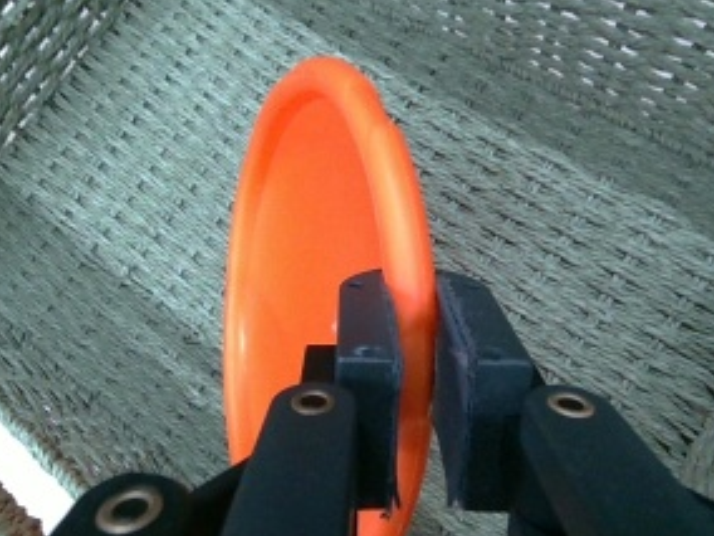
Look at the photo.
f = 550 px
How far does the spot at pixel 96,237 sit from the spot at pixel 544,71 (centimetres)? 24.2
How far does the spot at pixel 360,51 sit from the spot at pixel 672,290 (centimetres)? 19.0
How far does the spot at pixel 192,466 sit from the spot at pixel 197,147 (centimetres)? 16.3
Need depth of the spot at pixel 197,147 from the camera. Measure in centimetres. 29.5
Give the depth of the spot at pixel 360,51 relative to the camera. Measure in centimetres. 29.0
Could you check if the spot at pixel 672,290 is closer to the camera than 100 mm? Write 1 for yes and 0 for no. 0
